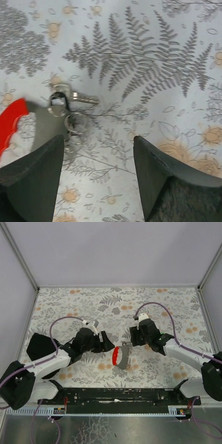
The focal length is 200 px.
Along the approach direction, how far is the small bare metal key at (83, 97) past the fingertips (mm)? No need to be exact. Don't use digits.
seventy-nine millimetres
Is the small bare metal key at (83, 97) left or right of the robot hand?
left
